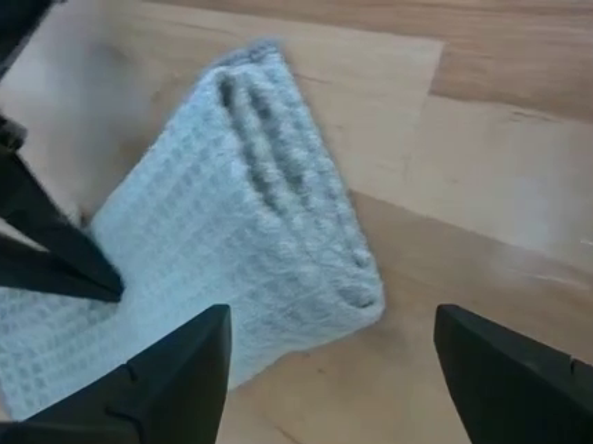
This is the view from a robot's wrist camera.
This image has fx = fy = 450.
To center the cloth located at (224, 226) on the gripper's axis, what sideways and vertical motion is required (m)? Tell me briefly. About 0.036 m to the left and 0.010 m up.
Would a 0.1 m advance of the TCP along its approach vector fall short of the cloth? nope
